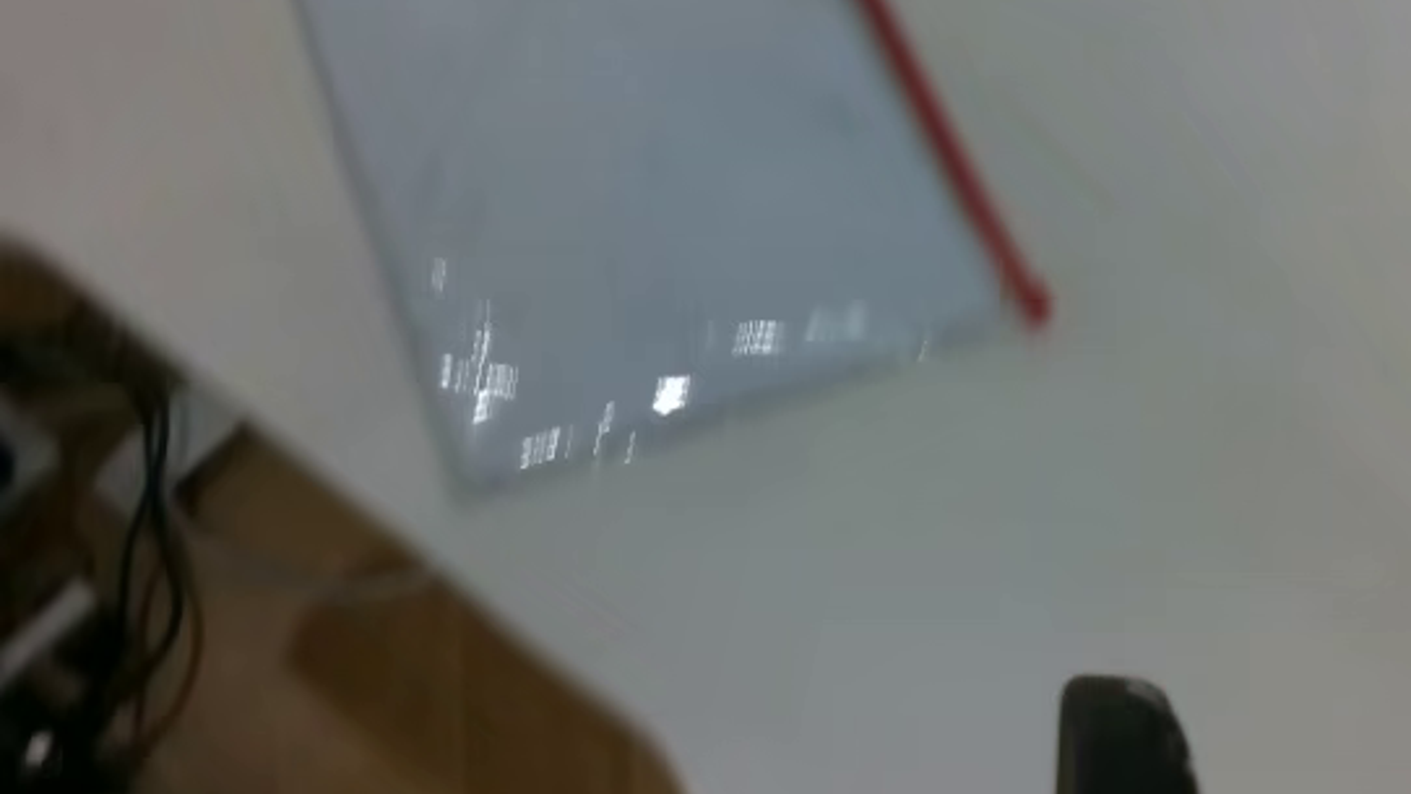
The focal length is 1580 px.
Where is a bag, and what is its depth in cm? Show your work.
Location: (626, 108)
Edge pixels: (361, 206), (894, 21)
Size in pixels = sqrt((894 - 361)^2 + (206 - 21)^2) = 564 px
Physical size: about 23.5 cm
Depth = focal length * physical size / size in pixels = 1580 * 23.5 / 564 = 65.8 cm
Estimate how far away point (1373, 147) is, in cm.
66.3
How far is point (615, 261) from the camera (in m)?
0.624
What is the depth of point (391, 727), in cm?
132.4
